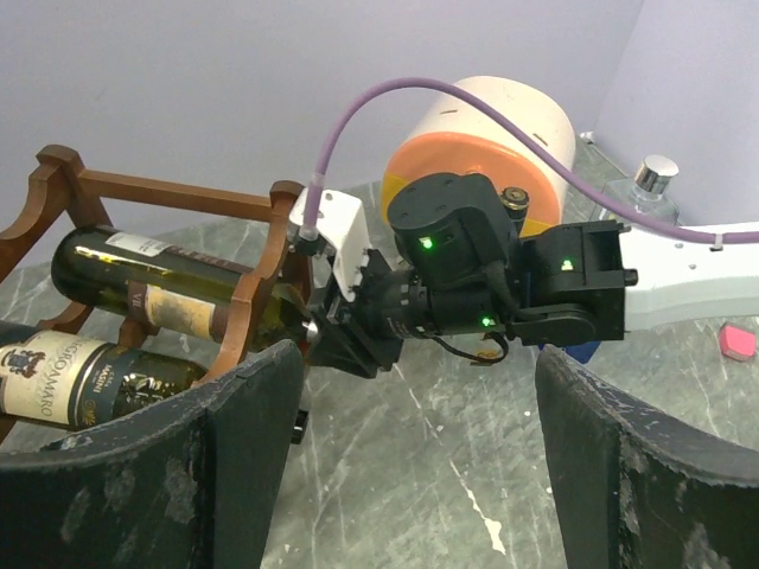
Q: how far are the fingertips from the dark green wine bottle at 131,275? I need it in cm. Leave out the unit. 36.8
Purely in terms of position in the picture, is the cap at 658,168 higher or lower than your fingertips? higher
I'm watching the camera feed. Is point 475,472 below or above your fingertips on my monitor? below
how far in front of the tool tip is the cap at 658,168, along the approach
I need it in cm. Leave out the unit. 30.1
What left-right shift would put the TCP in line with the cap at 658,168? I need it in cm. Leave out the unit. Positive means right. 20.5
